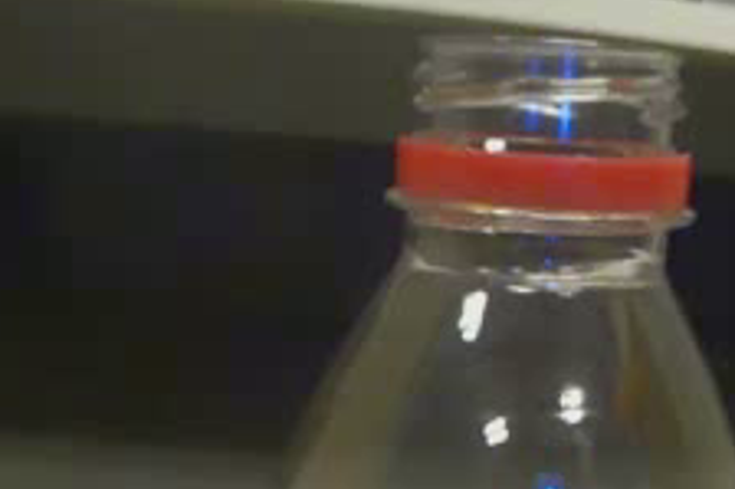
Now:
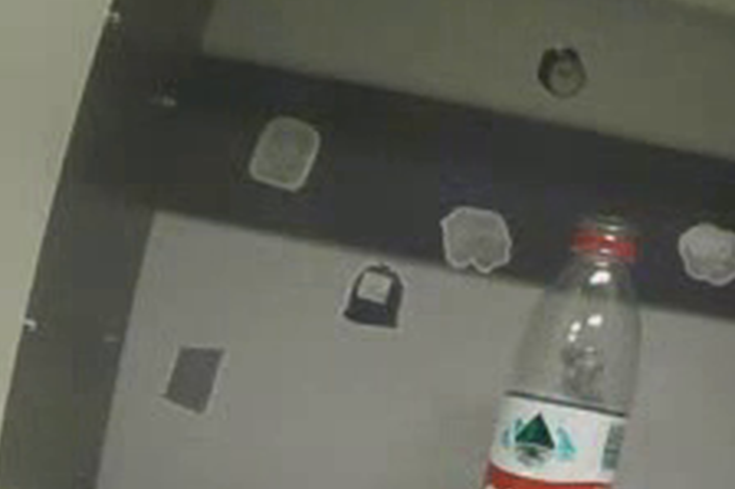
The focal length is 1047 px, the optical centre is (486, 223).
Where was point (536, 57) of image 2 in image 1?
out of view
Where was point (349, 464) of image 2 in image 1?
out of view
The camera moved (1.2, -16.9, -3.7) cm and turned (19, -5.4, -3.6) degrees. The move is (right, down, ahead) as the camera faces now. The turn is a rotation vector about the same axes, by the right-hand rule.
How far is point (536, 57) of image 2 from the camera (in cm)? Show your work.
Match in image 1: out of view, so can't triangulate
Depth by eye ≈ 65.5 cm
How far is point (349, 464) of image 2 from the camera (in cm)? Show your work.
Match in image 1: out of view, so can't triangulate
Depth by eye ≈ 60.3 cm
